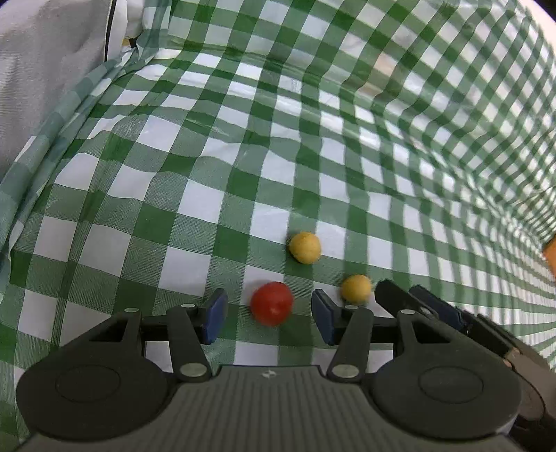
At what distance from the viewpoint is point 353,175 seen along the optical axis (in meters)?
0.287

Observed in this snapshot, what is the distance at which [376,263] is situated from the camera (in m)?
0.249

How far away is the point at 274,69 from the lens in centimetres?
32.4

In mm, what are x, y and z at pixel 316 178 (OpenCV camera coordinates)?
(46, -56, 261)

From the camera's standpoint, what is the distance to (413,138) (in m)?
0.389

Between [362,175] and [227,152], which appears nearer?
[227,152]

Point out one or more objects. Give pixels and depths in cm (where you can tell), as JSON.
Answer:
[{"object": "red fruit", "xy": [272, 303], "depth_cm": 17.2}, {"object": "green checked cloth", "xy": [209, 195], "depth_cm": 20.8}, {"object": "orange cushion", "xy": [551, 250]}]

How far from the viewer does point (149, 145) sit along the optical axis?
202mm

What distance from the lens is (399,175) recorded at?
12.91 inches

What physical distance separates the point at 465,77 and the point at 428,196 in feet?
0.795

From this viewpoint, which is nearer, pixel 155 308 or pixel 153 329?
pixel 153 329

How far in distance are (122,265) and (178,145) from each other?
0.117 m

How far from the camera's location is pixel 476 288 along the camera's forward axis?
11.95 inches

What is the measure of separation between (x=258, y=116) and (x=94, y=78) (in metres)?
0.194

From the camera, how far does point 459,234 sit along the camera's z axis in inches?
13.06

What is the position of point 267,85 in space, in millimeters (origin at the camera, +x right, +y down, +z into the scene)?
(-6, -198, 308)

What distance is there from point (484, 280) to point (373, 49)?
16.11 inches
